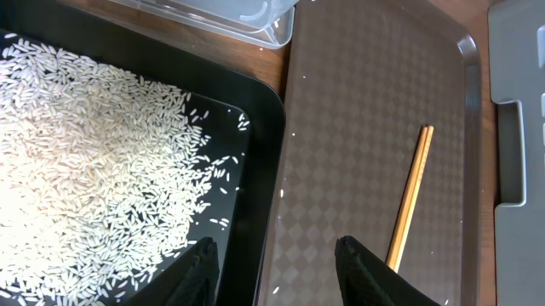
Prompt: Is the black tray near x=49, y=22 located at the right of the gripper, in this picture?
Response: no

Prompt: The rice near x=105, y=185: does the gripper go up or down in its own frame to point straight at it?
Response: down

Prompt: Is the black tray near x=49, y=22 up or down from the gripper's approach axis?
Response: up

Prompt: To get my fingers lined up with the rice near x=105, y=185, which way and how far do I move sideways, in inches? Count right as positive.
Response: -4

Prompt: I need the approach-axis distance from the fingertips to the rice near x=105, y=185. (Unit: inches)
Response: 3

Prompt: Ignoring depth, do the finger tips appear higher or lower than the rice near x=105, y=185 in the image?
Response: lower

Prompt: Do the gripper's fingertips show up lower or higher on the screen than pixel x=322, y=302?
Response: higher

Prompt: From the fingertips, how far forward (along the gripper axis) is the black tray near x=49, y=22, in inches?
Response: 4

